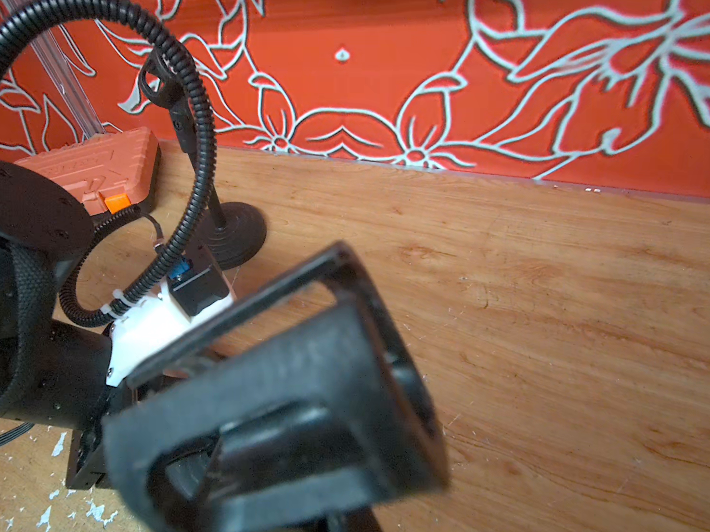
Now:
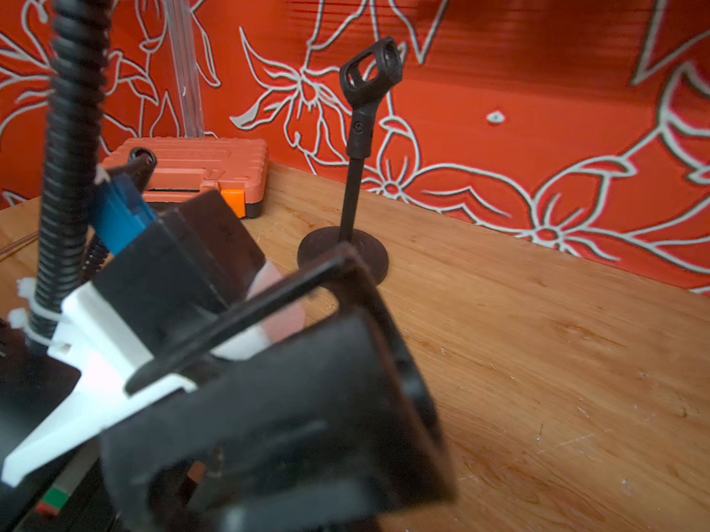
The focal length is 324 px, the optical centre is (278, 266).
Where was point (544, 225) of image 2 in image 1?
[410, 147]
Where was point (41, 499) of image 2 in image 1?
moved
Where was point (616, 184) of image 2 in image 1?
[455, 97]
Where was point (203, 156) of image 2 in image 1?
[86, 164]
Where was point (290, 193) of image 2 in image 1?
[183, 175]
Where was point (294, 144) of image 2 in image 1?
hidden
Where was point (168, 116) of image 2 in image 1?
[57, 119]
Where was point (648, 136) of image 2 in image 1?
[467, 47]
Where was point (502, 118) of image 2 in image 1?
[347, 55]
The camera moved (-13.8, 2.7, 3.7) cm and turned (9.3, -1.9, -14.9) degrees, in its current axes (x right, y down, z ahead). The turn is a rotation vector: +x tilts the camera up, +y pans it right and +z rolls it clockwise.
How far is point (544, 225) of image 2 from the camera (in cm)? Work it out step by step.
Match in image 1: (410, 147)
Lens distortion: small
With the camera's turn undone = (410, 147) rotated by (-9.3, 1.9, 14.9) degrees = (437, 240)
Disparity in x = 437 − 544 = -107 px
Pixels from centre = 437 − 278 = 159 px
Depth = (focal length × move right − pixels from centre × move ahead) ÷ disparity = (324 × (-13.8) − 159 × 3.7) ÷ (-107) = (-4471.2 − 588.3) ÷ (-107) = -5059.5 ÷ (-107) = 47.3 cm
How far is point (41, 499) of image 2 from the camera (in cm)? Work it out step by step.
Match in image 1: it moved, so can't triangulate
Depth by eye ≈ 9.1 cm
